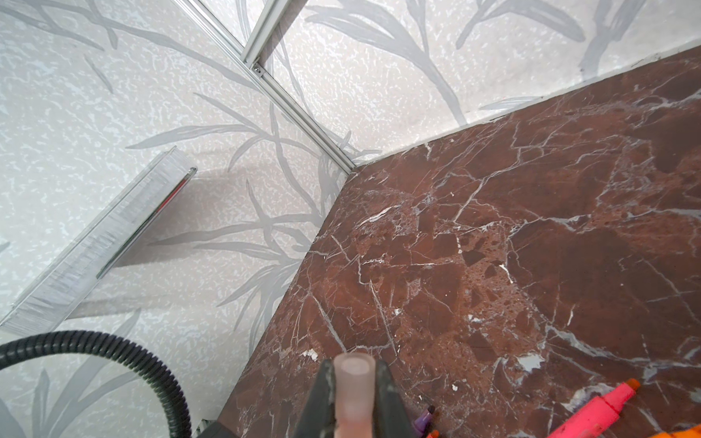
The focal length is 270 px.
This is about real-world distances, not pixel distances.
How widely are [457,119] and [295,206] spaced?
18.50 inches

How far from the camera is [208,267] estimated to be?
2.093 ft

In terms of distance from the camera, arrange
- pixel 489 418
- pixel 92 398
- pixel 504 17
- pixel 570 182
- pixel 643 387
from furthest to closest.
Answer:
pixel 92 398, pixel 504 17, pixel 570 182, pixel 489 418, pixel 643 387

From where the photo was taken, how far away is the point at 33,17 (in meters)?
0.489

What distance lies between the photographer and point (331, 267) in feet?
1.936

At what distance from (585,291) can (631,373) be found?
65 mm

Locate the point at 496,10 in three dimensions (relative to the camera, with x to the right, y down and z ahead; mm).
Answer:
(215, -290, 396)

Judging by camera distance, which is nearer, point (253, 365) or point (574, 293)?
point (574, 293)

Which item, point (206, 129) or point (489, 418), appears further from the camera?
point (206, 129)

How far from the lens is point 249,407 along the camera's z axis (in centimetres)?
51.1

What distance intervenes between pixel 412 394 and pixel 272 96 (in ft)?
2.375

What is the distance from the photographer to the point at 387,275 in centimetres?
44.8

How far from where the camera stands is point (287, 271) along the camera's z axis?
75.1 centimetres

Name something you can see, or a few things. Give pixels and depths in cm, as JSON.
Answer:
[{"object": "translucent pen cap", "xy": [354, 394], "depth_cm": 8.0}]

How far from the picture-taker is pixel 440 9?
16.81 inches

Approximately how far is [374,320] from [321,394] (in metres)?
0.354

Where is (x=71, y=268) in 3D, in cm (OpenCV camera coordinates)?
(-44.9, 7.4, 42.7)

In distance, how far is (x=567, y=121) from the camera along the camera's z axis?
36.8 cm
